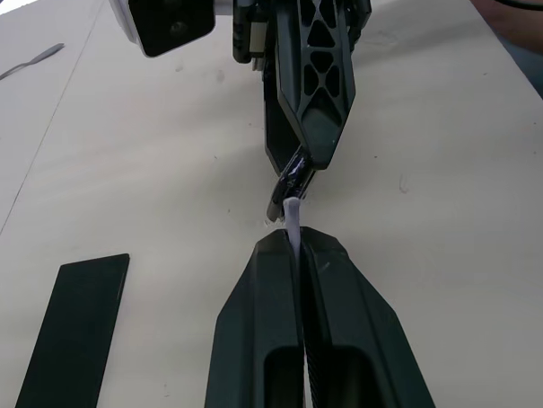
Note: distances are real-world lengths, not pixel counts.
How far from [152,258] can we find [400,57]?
229 millimetres

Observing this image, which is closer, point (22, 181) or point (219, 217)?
point (219, 217)

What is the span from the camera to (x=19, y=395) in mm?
199

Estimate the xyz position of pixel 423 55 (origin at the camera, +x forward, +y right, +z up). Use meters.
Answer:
(0.257, 0.110, 0.108)

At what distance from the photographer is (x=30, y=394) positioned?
0.646ft

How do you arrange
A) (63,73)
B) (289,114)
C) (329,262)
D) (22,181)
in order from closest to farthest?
(329,262) → (289,114) → (22,181) → (63,73)

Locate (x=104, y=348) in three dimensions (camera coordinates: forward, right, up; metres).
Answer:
(0.199, -0.096, -0.083)

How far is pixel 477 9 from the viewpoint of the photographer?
0.919ft

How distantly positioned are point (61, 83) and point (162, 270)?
13.51 inches

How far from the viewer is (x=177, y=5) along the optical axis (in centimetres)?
15.3

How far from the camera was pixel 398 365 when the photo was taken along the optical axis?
0.191ft

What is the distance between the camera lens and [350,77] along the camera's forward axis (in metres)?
0.125

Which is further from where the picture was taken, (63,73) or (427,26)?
(63,73)

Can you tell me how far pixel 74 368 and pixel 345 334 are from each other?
199 mm

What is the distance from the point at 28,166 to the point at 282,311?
1.242 feet

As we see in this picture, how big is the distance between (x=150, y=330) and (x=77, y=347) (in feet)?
0.152

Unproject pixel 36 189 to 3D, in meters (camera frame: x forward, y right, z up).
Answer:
(0.318, -0.217, 0.014)

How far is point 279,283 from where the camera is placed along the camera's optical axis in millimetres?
69

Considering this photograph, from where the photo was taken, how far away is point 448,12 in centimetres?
27.6

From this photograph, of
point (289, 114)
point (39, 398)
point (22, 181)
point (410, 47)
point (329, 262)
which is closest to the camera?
point (329, 262)

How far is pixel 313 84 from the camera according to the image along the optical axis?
12.2cm

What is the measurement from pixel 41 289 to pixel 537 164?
32.0 cm

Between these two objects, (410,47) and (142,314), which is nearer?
(142,314)
